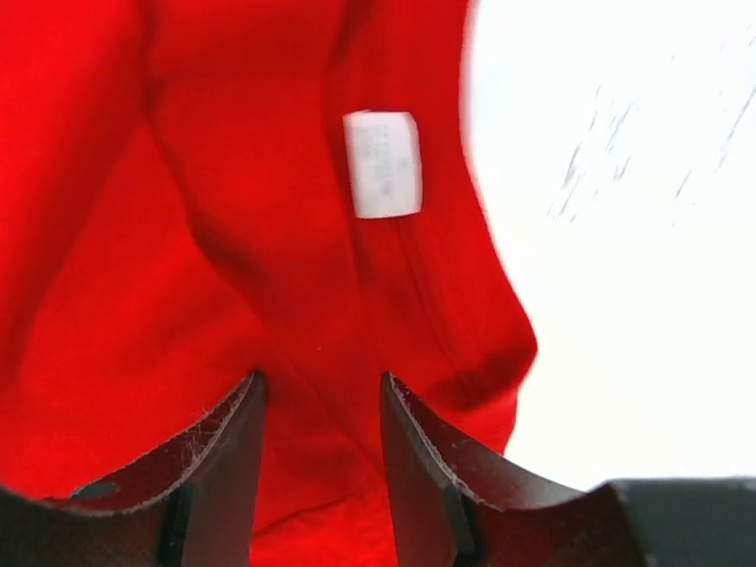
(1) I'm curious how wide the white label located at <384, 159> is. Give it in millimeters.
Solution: Looks like 19 millimeters.
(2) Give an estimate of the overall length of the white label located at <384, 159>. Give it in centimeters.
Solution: Roughly 3 centimeters at its longest.
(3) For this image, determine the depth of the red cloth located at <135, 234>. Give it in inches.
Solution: Roughly 5 inches from the viewpoint.
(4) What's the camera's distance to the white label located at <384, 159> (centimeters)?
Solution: The depth is 14 centimeters.
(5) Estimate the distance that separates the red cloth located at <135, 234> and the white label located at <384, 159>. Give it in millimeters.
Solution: Somewhere around 67 millimeters.
